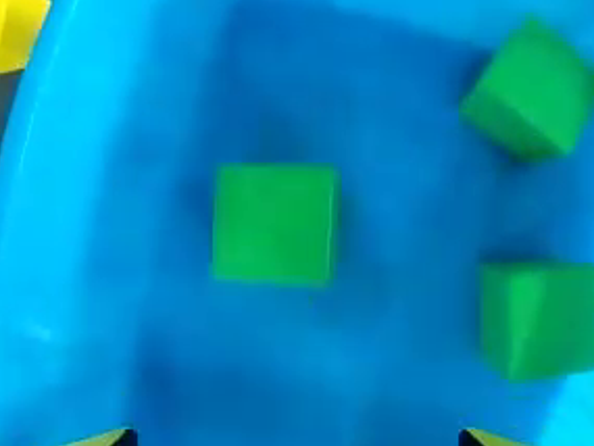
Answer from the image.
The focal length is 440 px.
[request] need width of the green cube @ column 274, row 221
(A) 14 millimetres
(B) 29 millimetres
[reply] (B) 29 millimetres
